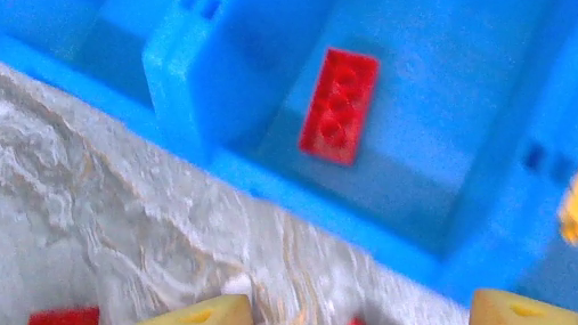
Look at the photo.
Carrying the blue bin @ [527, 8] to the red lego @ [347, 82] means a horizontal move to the left in the frame.
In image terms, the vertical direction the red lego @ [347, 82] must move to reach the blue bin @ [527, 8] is up.
